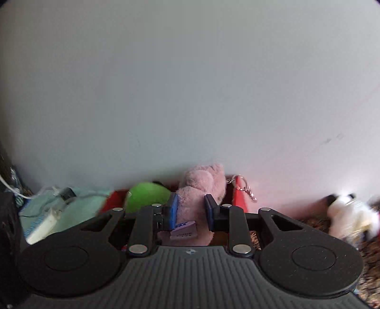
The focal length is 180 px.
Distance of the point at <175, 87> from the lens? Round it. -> approximately 8 in
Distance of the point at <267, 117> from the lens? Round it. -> approximately 8 in
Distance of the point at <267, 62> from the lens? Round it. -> approximately 6 in
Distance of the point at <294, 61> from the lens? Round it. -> approximately 6 in
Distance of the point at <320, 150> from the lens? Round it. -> approximately 7 in
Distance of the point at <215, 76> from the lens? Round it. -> approximately 7 in
